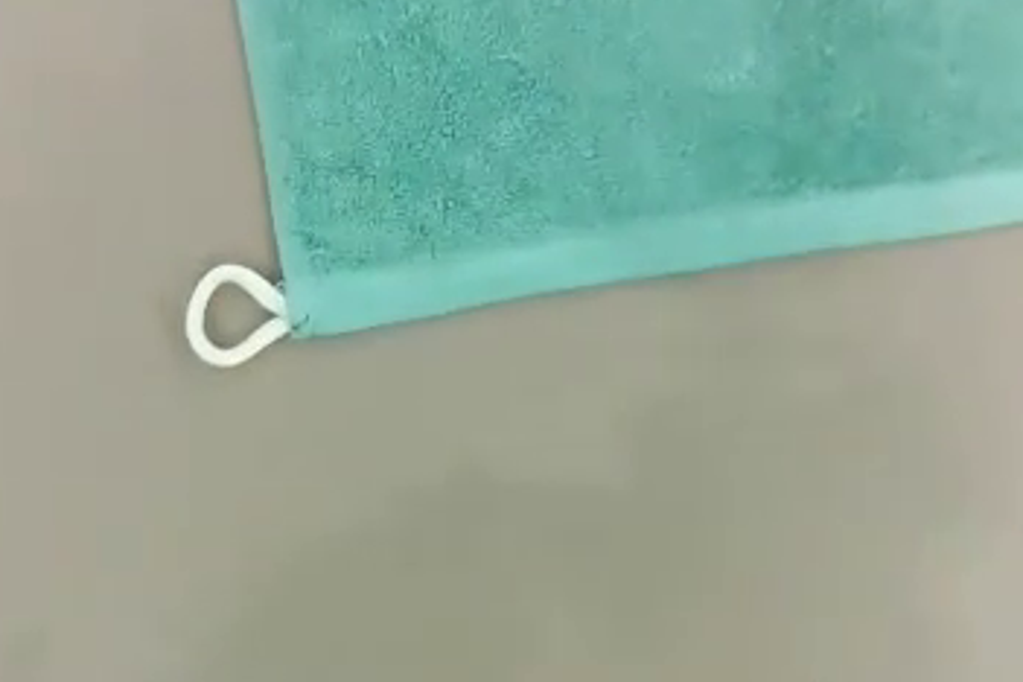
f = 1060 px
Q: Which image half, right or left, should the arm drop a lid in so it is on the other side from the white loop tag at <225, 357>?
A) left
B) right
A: B)
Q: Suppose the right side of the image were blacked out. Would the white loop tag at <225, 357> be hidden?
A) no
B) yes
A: A)
